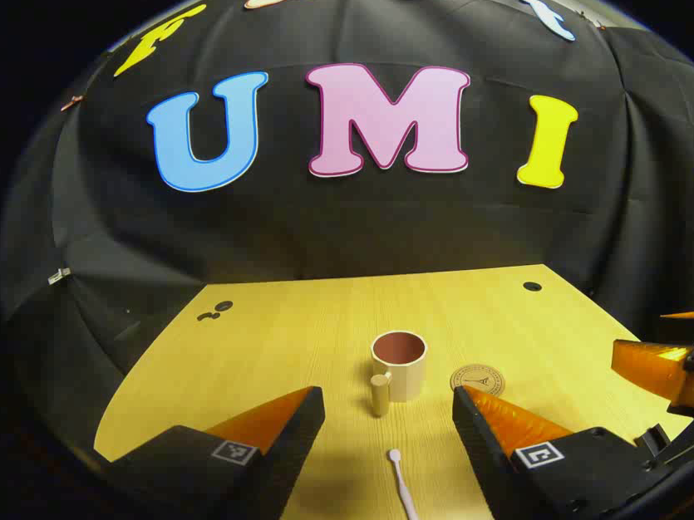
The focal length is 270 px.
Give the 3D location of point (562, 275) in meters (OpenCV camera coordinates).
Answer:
(0.690, 0.048, 0.653)

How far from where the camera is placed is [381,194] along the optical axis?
592 mm

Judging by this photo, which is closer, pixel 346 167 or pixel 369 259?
pixel 346 167

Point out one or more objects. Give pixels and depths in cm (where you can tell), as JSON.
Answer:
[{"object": "toothbrush", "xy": [406, 497]}, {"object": "cup", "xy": [399, 364]}, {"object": "counter", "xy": [260, 359], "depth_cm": 45.8}]

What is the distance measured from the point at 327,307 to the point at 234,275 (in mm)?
330

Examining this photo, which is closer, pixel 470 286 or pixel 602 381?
pixel 602 381

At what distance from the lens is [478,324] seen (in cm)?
48.0

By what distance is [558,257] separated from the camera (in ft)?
2.063

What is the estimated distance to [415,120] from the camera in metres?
0.483

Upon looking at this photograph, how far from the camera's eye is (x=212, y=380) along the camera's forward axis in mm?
404

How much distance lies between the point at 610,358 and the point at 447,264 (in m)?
0.513

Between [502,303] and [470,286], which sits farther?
[470,286]

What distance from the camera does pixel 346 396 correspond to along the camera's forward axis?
1.191ft

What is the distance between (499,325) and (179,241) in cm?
85.9

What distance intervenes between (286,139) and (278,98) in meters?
0.112

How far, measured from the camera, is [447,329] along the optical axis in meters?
0.484

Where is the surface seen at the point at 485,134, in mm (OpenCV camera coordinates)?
(299, -332, 482)

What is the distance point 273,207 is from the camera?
617 millimetres
